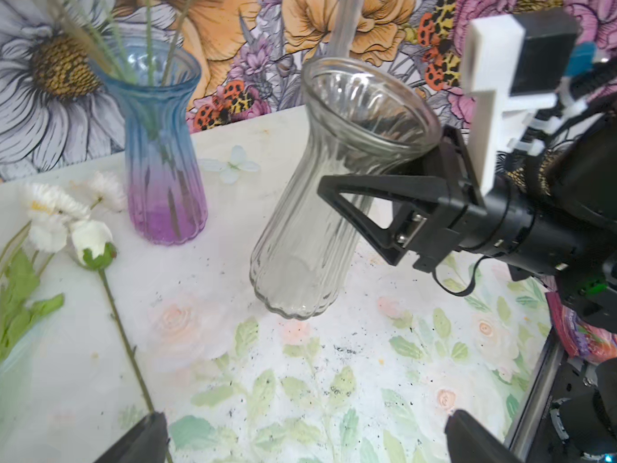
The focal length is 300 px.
Q: In the camera image, with column numbers increasing leftward, does the smooth stem @ (129, 349) have a larger or smaller column number than the gripper?
A: larger
Q: If the smooth stem @ (129, 349) were turned to face the vase @ (361, 101), would it be facing to the left or right in the photo?
A: right
